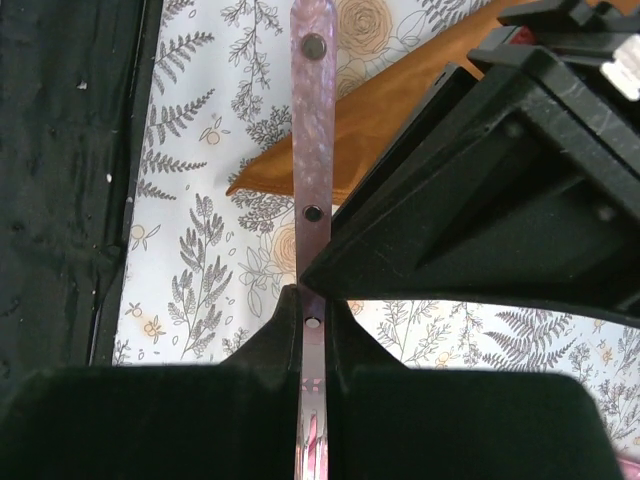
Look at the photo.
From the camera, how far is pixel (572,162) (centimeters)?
Its depth is about 7.9 cm.

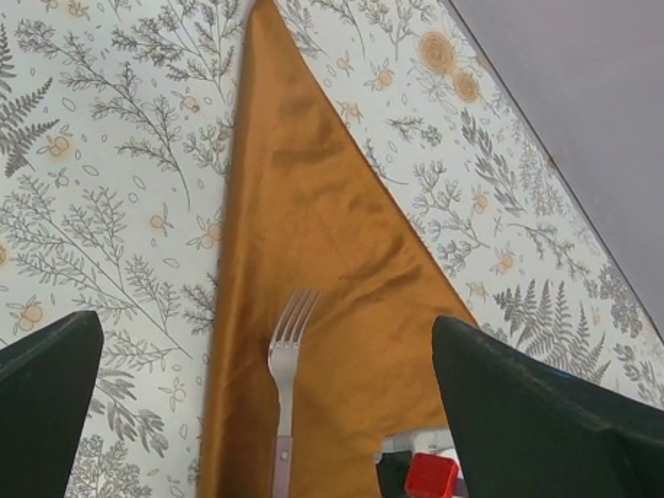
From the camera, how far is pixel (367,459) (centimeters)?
Its depth is about 43.1 cm.

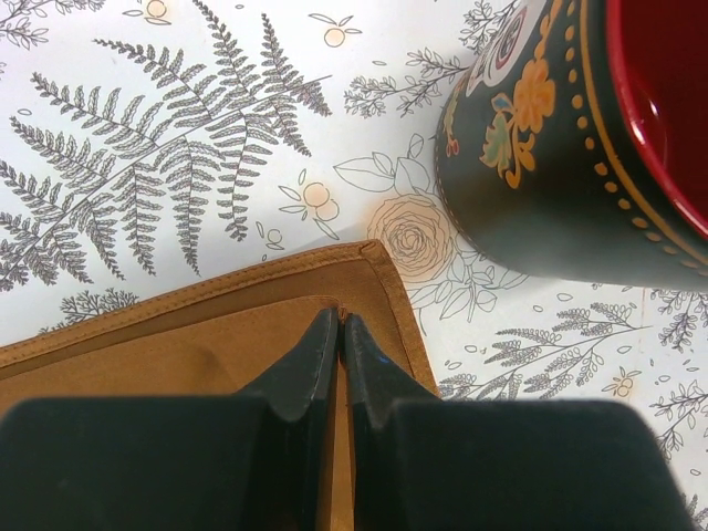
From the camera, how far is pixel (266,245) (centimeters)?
Its depth is about 18.1 cm.

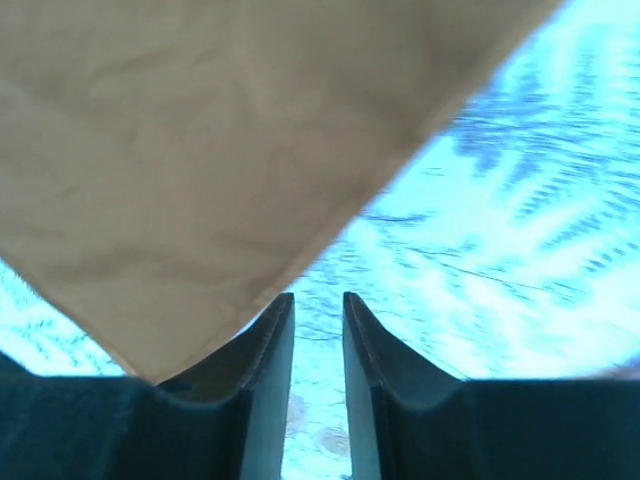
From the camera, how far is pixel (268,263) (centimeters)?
Its depth is about 23.8 cm.

